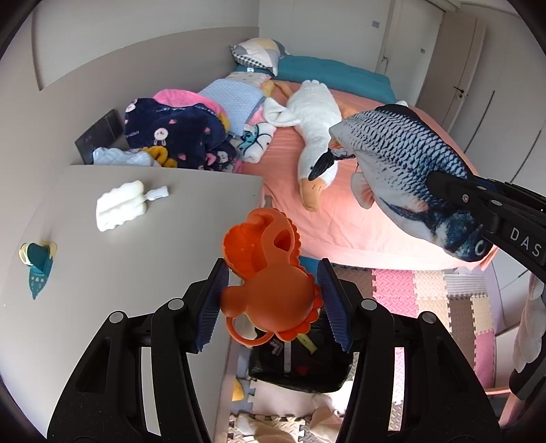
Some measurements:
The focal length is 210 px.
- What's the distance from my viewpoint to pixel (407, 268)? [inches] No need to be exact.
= 38
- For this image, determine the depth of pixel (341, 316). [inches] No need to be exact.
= 3
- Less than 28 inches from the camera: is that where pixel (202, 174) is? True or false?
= True.
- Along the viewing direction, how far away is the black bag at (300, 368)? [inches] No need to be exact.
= 27
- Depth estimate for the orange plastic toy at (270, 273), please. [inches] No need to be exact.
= 4
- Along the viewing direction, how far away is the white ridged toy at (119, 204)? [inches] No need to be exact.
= 9
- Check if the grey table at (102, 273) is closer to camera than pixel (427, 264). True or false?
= True.
